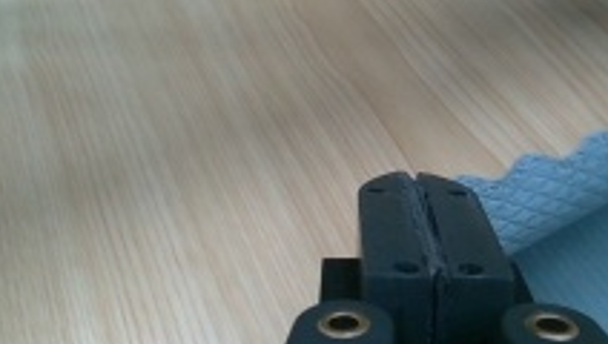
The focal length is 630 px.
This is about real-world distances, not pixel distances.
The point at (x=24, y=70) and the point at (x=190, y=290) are 11.0 cm apart.
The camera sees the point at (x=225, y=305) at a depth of 15.4 cm.
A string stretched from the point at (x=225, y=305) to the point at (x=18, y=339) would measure 5.0 cm.
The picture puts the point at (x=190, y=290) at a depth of 15.8 cm.
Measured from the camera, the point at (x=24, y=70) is 22.0 cm away.
